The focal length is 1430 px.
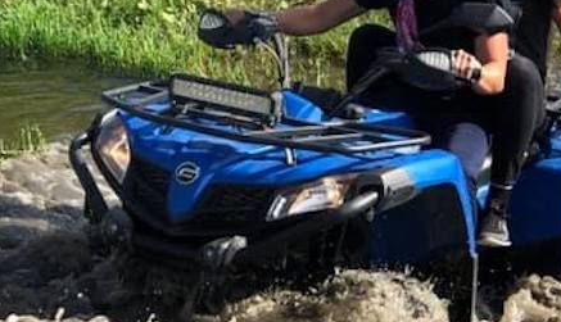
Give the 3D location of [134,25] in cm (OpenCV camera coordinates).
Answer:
(-117, -109, 1146)

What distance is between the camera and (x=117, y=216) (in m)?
5.03

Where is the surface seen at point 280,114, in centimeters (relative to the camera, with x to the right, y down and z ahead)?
(0, -16, 503)

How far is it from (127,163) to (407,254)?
1.08 meters

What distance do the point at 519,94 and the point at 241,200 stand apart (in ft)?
4.07

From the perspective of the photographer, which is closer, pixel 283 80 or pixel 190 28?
pixel 283 80

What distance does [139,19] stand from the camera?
1151 centimetres

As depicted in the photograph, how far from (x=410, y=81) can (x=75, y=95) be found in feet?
16.1

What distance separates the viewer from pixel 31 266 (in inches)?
243

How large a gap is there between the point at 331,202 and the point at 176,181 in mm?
554

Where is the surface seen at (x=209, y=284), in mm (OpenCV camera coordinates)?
(-256, 447, 5237)

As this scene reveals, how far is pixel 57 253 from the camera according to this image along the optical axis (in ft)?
20.5

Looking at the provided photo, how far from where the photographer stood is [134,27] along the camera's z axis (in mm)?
11355

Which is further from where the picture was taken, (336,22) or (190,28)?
(190,28)

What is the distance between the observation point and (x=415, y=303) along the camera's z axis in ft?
17.7

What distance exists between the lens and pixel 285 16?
6.09 metres

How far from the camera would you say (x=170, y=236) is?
496 cm

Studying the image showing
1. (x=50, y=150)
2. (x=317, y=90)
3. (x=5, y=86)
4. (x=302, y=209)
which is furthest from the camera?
(x=5, y=86)

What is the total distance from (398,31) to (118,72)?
4.86 m

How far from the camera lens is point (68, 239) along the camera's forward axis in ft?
20.9

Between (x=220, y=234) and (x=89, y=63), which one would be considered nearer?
(x=220, y=234)

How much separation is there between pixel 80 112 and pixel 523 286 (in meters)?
4.06

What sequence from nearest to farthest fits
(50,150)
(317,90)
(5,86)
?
(317,90) < (50,150) < (5,86)
